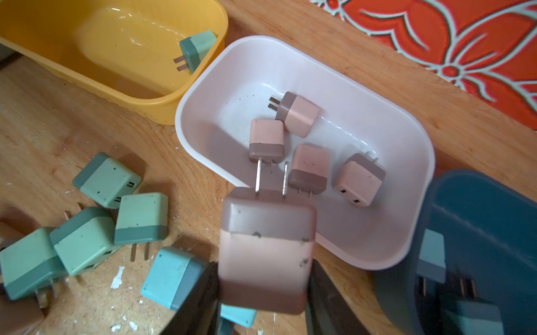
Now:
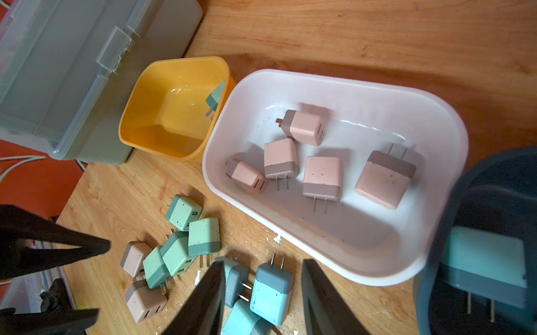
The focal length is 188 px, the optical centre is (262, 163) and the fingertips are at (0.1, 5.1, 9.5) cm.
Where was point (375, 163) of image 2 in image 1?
[358, 164]
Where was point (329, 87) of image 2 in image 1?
[335, 84]
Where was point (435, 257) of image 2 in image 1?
[414, 246]
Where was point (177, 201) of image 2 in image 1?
[102, 162]
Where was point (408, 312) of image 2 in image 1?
[364, 295]
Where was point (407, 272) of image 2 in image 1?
[396, 258]
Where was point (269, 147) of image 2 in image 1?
[258, 124]
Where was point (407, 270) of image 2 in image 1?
[395, 257]
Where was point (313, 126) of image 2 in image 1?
[312, 116]
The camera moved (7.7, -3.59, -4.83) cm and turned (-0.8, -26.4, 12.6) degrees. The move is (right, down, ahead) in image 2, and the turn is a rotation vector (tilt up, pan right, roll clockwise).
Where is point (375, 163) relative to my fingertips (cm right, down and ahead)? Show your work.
In image 1: (358, 164)
Lens distortion: small
With the camera's turn undone = (358, 164) rotated by (0.8, 26.4, -12.6) degrees = (511, 117)
Parallax in x = 511 - 375 = 136 px
Pixels from centre = 511 - 262 = 249 px
Depth = (focal length · move right - pixels from centre · move ahead) / parallax = (188 · 7.7 - 249 · (-4.83)) / 136 = (1447.6 - (-1202.67)) / 136 = 2650.27 / 136 = 19.5 cm
Right of the camera = (x - centre x) · depth / focal length = (375 - 262) · 19.5 / 188 = 11.7 cm
Down from the camera = (y - centre y) · depth / focal length = (163 - 163) · 19.5 / 188 = 0.0 cm
Offset = (right, down, depth) - fingertips = (11.7, 0.0, 19.5) - (0.1, 5.1, 9.5) = (11.6, -5.1, 10.0) cm
Would closing now pinch that exact spot? no
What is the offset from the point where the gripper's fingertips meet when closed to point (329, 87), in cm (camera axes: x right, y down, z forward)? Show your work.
In image 1: (335, 84)
Lens distortion: small
With the camera's turn undone = (335, 84) rotated by (0.8, 26.4, -12.6) degrees = (437, 22)
Parallax in x = 437 - 329 = 108 px
Pixels from centre = 437 - 262 = 175 px
Depth = (focal length · move right - pixels from centre · move ahead) / parallax = (188 · 7.7 - 175 · (-4.83)) / 108 = (1447.6 - (-845.25)) / 108 = 2292.85 / 108 = 21.2 cm
Right of the camera ≈ 7.6 cm
Down from the camera ≈ -8.0 cm
Offset = (right, down, depth) - fingertips = (7.6, -8.0, 21.2) - (0.1, 5.1, 9.5) = (7.5, -13.1, 11.7) cm
Would closing now pinch that exact spot? no
